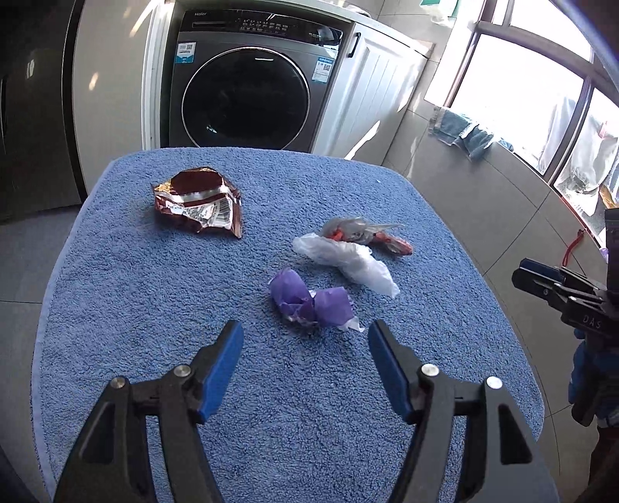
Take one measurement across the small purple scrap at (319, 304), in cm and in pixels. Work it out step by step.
True span ~ 6.9 cm
Edges: (269, 287), (354, 317)
Span in pixels = sqrt((354 - 269)**2 + (317 - 287)**2) = 90 px
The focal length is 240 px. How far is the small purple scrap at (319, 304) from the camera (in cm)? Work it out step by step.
Distance from the camera = focal length * true span / span in pixels = 240 * 6.9 / 90 = 18.4 cm
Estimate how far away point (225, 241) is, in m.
0.228
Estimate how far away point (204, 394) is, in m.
0.065
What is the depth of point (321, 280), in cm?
22.3
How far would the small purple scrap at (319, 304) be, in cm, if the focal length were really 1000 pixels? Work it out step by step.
Distance from the camera = focal length * true span / span in pixels = 1000 * 6.9 / 90 = 76.7 cm
